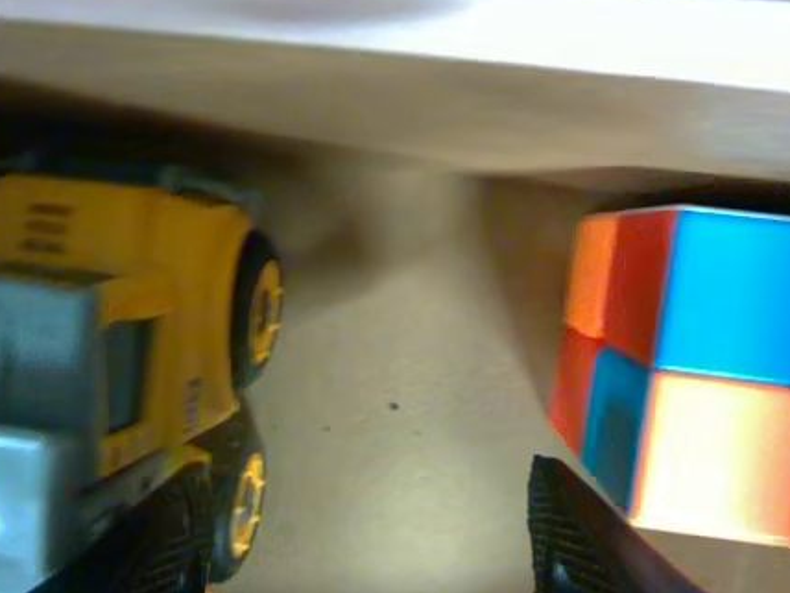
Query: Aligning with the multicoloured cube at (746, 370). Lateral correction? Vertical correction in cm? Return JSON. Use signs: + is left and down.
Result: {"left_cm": -5.9, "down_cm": -2.1}
